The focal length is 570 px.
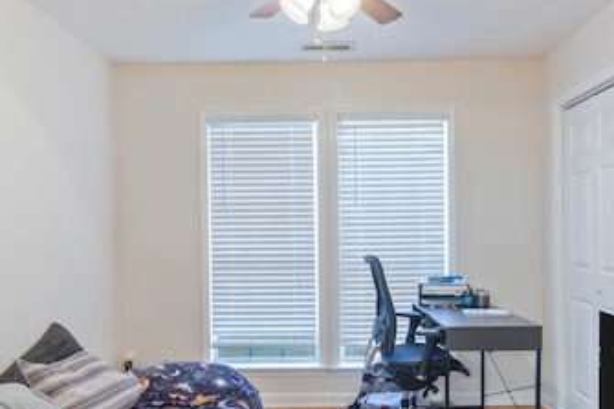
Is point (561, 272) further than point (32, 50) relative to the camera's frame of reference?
Yes

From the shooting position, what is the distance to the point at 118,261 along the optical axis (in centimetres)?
432

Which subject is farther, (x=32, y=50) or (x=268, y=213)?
(x=268, y=213)

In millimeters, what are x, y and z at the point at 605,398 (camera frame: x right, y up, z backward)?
(1372, -895, -2548)

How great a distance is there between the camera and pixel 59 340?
3.09 metres

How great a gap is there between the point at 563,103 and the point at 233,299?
2.74 m

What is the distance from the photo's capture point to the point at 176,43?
3.86 metres

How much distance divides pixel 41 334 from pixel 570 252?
3.34 m

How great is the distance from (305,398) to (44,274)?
2079 mm

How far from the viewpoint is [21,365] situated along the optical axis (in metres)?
2.70

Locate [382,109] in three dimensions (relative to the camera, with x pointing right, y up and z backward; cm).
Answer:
(56, 70, -431)

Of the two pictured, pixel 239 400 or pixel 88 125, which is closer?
pixel 239 400

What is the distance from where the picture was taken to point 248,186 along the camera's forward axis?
14.3 feet

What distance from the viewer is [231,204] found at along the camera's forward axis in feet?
14.3

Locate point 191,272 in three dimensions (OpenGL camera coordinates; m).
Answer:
(-0.87, -0.52, -4.33)

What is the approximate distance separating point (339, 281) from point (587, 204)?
5.82 ft

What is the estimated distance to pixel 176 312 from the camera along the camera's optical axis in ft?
14.2

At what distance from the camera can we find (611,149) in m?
3.31

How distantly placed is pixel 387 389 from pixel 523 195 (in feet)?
5.87

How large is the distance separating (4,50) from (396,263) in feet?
9.30

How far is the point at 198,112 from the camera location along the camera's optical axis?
4368mm
